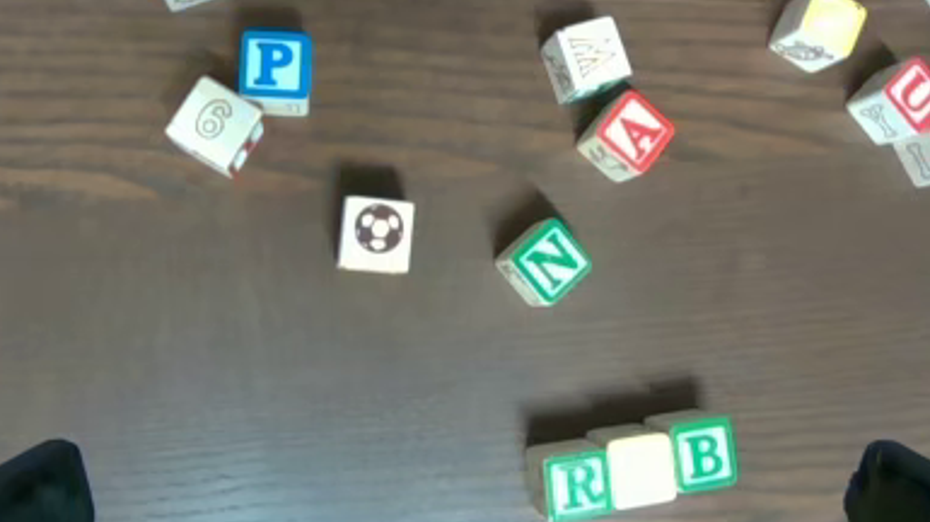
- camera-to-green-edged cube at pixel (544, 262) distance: 35.3 cm
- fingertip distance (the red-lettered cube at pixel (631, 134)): 29.2 cm
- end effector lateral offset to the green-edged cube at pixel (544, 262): Right by 3.7 cm
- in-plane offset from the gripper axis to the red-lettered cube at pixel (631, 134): Right by 7.9 cm, down by 5.7 cm
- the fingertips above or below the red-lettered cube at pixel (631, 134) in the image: Below
